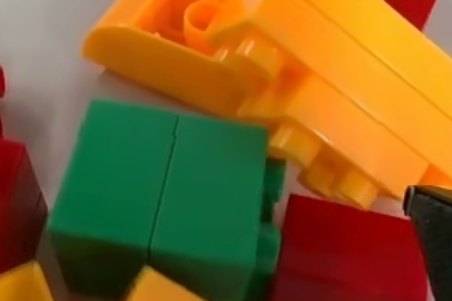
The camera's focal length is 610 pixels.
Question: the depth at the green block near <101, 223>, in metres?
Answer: 0.110

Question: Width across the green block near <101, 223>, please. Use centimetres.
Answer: 1.8

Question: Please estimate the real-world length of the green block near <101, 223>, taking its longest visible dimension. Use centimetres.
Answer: 4.0

